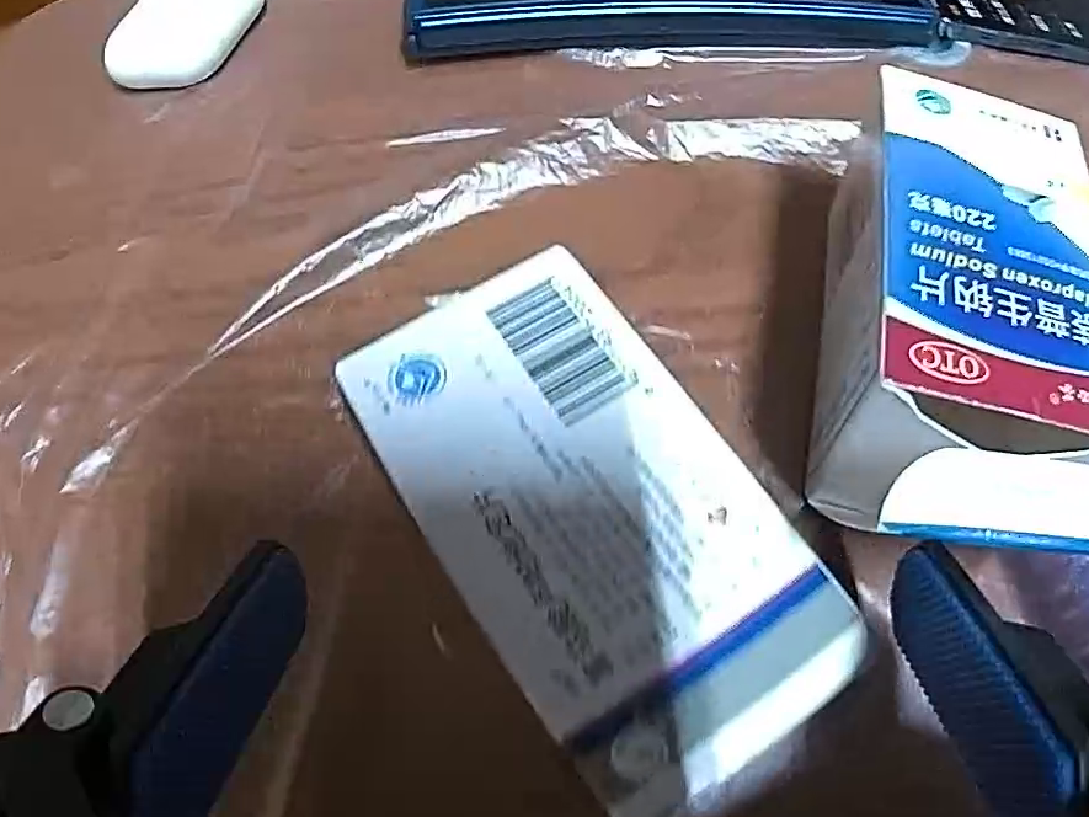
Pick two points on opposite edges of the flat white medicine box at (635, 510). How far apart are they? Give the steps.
True span ≈ 4.9 cm
Edges: (477, 623), (728, 445)
Span in pixels = √((728 - 477)² + (623 - 445)²) = 308 px
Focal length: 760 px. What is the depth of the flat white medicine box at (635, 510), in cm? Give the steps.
Depth = focal length × true span / span in pixels = 760 × 4.9 / 308 = 12.1 cm
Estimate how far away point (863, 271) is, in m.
0.121
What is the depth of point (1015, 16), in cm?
21.3
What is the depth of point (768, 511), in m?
0.117
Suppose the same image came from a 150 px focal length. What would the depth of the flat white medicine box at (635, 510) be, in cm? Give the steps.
Depth = focal length × true span / span in pixels = 150 × 4.9 / 308 = 2.4 cm
